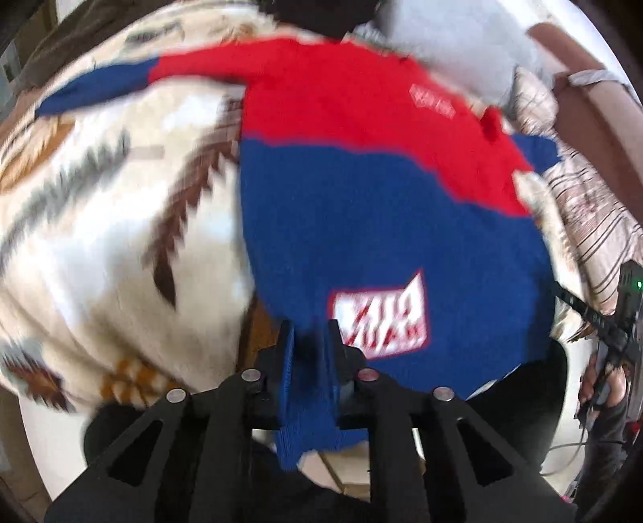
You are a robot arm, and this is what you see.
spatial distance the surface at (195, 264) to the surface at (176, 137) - 11.5 centimeters
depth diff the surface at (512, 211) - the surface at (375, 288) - 10.1 centimeters
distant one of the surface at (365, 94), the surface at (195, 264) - the surface at (365, 94)
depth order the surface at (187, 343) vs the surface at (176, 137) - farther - the surface at (176, 137)
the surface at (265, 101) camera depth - 19.2 centimeters
